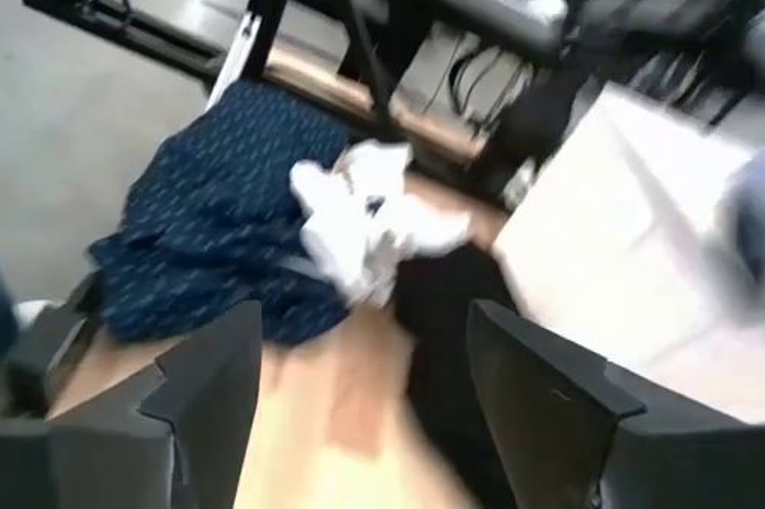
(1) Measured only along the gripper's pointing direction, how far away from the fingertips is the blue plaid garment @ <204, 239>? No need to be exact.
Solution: Around 27 cm.
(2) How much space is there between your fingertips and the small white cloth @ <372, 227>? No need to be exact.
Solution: Around 37 cm.
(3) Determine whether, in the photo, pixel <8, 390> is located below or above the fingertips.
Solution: Below.
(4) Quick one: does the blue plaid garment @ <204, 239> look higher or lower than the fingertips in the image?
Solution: Higher.
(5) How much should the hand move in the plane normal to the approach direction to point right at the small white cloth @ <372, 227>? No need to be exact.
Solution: 4 cm right; 10 cm down.
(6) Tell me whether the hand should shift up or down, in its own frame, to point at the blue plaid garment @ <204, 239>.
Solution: Down.
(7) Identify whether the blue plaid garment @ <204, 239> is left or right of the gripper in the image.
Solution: Left.
